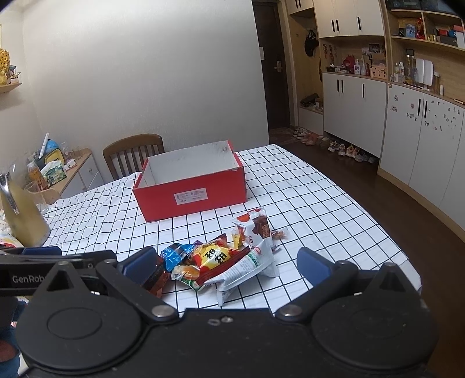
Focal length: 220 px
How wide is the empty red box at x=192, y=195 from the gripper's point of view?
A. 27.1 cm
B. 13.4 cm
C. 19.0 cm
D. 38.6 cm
A
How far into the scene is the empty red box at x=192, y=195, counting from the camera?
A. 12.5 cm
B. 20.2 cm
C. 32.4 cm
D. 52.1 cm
D
